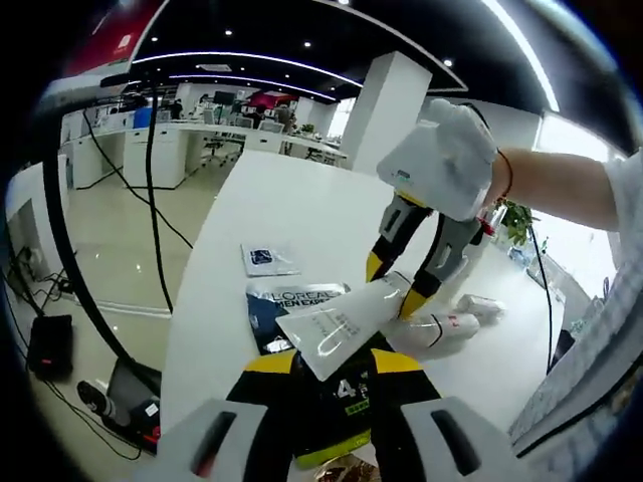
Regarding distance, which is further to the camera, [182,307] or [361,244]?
[361,244]

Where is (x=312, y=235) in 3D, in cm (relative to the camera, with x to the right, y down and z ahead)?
(-2.8, -2.9, 32.3)

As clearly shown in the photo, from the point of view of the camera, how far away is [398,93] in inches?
80.13

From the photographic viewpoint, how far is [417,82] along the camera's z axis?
1956 millimetres

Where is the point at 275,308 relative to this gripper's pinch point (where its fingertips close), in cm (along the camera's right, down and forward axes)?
(-4.6, -0.3, 5.3)

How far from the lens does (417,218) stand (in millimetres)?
198

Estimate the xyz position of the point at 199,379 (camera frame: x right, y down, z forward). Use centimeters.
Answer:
(-8.9, 8.4, 10.4)

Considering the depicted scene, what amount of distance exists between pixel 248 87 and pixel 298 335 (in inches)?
252.78

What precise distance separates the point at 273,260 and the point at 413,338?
0.173 metres

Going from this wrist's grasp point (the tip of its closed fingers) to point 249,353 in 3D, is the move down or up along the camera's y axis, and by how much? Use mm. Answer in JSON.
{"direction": "down", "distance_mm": 24}

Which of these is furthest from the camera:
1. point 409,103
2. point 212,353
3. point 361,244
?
point 409,103

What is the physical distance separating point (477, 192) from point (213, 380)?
8.46 inches

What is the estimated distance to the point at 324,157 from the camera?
3560 mm

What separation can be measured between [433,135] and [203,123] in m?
3.666

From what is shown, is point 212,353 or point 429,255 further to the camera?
point 429,255

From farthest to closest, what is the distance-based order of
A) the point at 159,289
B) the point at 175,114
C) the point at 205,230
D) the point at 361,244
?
1. the point at 175,114
2. the point at 159,289
3. the point at 361,244
4. the point at 205,230

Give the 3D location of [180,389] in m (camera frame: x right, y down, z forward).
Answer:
(-0.099, 0.088, 0.091)

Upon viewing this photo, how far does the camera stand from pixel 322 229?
351 millimetres

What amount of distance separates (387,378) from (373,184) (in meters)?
0.944

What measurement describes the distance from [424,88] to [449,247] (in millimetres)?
3128

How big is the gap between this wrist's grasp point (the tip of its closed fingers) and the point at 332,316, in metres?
0.048

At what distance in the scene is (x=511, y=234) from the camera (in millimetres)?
852

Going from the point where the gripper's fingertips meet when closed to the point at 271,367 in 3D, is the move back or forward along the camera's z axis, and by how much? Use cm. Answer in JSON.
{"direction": "back", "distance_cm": 4.5}

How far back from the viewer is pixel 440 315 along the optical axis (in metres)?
0.200

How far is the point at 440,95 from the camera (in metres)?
2.495

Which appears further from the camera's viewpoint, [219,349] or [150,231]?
[150,231]

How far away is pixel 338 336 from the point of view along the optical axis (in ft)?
0.523
